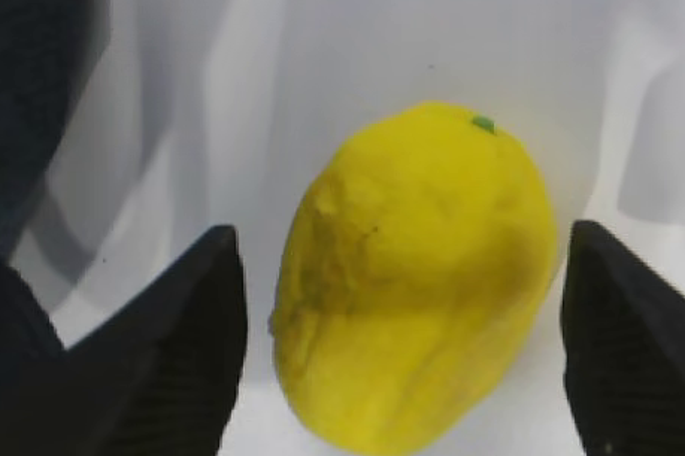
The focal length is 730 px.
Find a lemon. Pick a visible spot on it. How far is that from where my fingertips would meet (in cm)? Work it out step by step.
Where the fingertips would meet: pixel (397, 274), depth: about 12.1 cm
Lemon: pixel (414, 273), depth: about 12.3 cm
Ahead = object depth - fingertip depth = 12.3 - 12.1 = 0.2 cm
Right of the fingertips: about 0.3 cm
Down from the fingertips: about 0.0 cm
Total distance = sqrt(ahead^2 + right^2 + down^2) = sqrt(0.2^2 + 0.3^2 + 0.0^2) = 0.4 cm
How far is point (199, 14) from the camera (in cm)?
19.8
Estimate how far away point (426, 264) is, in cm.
12.3
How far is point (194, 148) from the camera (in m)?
0.201
